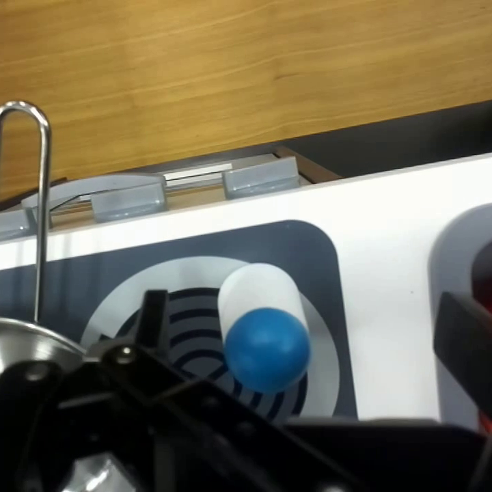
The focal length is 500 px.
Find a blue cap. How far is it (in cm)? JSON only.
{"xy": [268, 350], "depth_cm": 15.5}
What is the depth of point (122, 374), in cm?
11.0
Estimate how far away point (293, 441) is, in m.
0.080
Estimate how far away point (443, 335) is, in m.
0.157
